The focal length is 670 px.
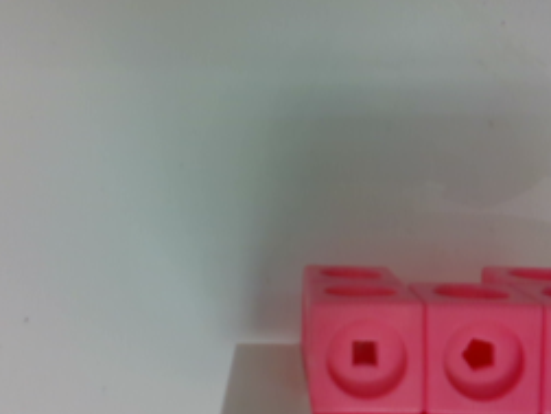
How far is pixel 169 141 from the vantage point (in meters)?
0.160

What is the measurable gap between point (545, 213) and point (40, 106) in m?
0.123

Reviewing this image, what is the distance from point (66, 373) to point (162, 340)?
24 millimetres

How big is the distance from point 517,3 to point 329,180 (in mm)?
60

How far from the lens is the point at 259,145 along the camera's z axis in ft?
0.524

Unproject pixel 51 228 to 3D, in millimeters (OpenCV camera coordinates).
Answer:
(-53, 5, 162)

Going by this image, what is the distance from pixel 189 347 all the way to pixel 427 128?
7.8 cm

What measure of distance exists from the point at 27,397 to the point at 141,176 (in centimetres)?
6.0

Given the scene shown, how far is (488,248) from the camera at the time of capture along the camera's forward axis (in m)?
0.162

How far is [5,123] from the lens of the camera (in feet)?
0.524

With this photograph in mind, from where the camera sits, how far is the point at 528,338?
0.363ft

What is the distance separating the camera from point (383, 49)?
0.517 feet

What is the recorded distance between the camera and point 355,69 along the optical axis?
0.158 metres

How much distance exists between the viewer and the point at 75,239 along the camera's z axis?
6.38 inches

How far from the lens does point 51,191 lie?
0.529ft

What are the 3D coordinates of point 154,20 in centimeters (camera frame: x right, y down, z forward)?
(-2.8, -4.4, 15.7)

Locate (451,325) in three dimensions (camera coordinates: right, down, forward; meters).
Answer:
(0.029, 0.019, 0.110)

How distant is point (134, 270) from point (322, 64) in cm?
6.7
